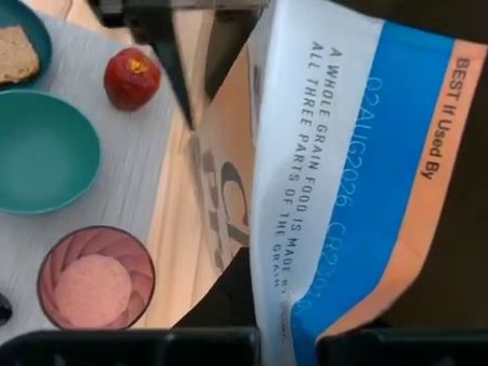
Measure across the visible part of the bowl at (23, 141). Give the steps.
Real span: about 14.3 cm
Opposite edges: (22, 90), (22, 213)
Apparent span = 213 - 90 = 123 px
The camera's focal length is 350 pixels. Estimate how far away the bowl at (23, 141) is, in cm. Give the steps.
Depth = focal length * real span / apparent span = 350 * 14.3 / 123 = 40.7 cm
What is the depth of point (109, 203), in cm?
47.5
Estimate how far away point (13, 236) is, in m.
0.414
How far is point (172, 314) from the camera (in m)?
0.457
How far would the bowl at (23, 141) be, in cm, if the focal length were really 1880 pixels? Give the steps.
Depth = focal length * real span / apparent span = 1880 * 14.3 / 123 = 218.6 cm
